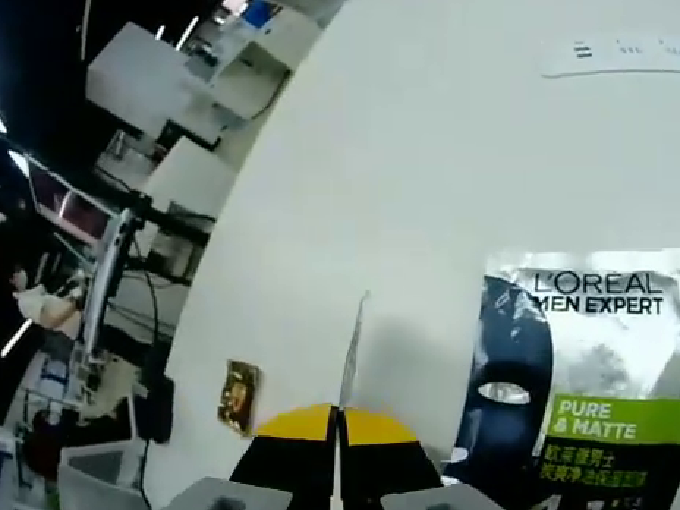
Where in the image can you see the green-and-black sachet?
(582, 403)

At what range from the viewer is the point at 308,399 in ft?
0.63

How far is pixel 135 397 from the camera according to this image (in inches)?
40.55

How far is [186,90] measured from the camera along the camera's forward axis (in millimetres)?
3269

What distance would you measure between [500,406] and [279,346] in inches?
6.74

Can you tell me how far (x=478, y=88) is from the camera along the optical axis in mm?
201

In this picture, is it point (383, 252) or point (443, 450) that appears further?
point (383, 252)

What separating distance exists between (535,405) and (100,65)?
4686 millimetres

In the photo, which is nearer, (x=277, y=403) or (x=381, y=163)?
(x=277, y=403)

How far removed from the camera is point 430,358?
0.492 ft

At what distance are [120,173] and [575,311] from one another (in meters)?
4.86

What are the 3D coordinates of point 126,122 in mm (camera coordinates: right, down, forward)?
(-2954, -1893, 3292)

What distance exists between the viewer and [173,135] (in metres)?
3.48

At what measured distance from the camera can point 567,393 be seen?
0.303 feet

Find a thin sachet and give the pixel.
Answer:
[352, 337]

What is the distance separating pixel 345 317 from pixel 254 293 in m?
0.13

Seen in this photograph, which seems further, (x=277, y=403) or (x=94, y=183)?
(x=94, y=183)

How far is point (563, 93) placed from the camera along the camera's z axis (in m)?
0.15

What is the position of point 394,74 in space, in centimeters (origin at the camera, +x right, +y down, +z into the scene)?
(6.0, -19.5, 29.0)
